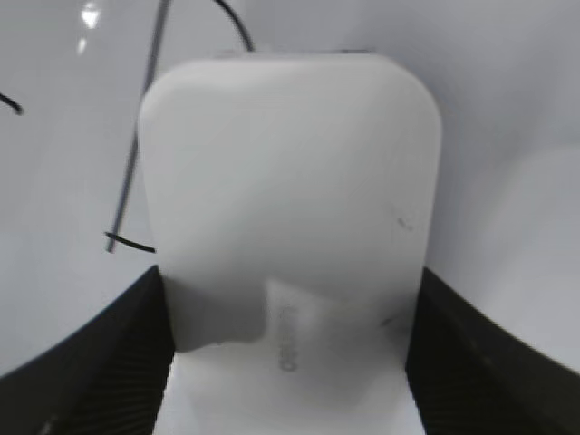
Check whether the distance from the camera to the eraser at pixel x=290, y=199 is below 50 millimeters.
no
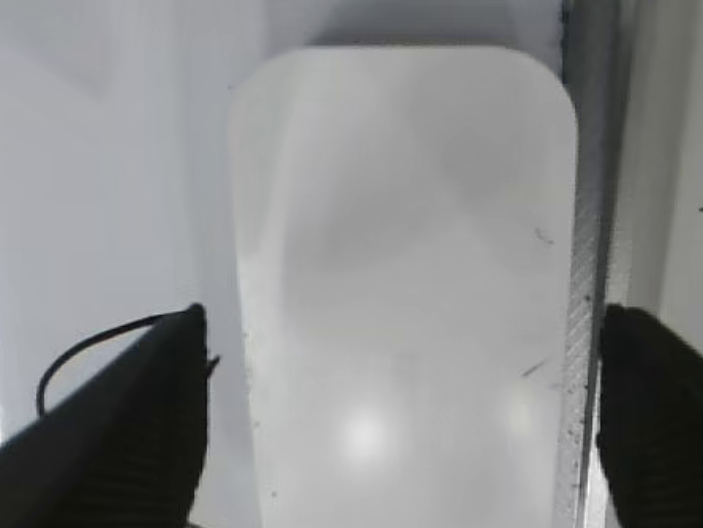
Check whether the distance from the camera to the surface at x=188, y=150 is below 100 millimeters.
no
